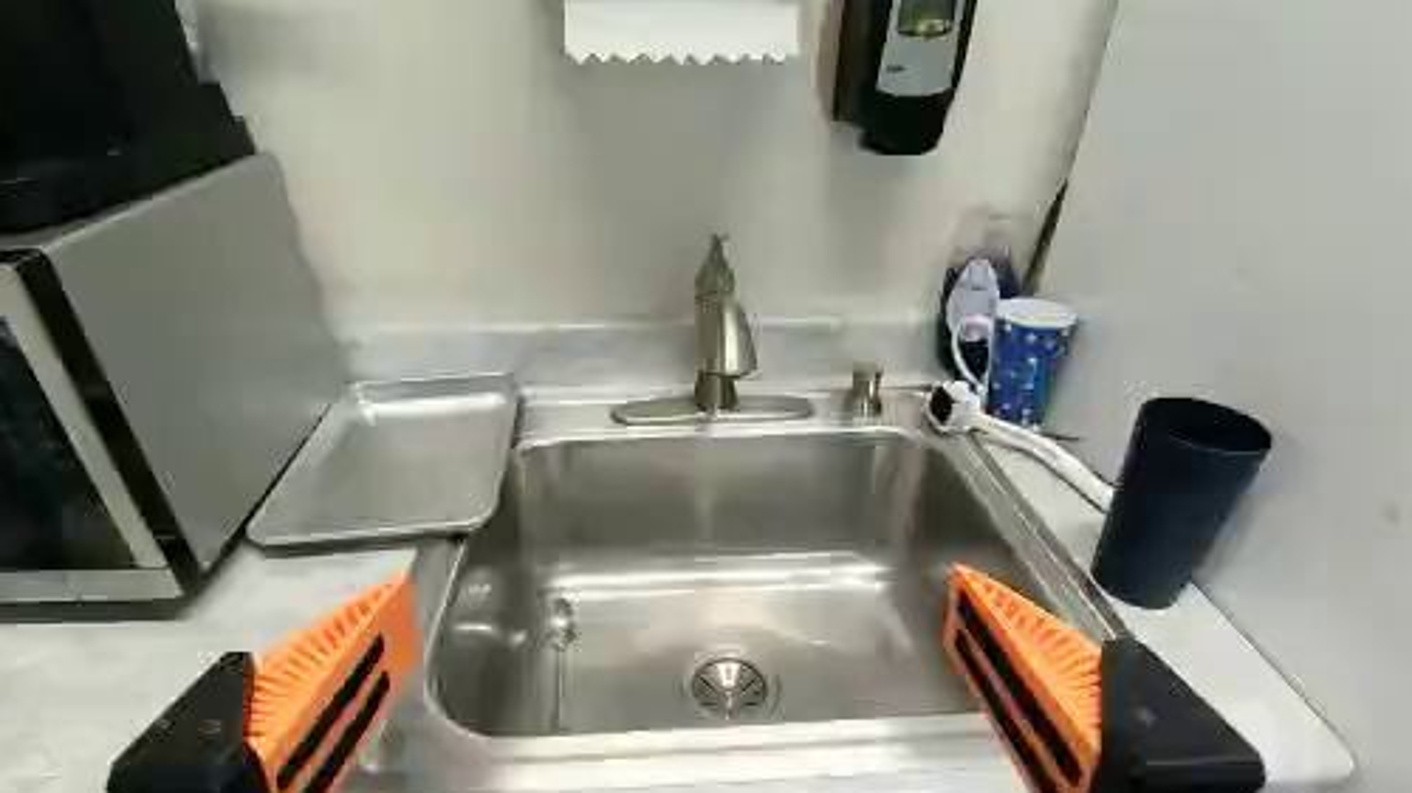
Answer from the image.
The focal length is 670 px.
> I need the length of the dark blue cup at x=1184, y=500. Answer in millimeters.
182 mm
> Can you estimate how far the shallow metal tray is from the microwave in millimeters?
341 mm
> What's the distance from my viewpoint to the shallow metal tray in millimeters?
766 mm
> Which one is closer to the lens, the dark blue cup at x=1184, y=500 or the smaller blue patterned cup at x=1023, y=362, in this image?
The dark blue cup
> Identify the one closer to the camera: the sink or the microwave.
The microwave
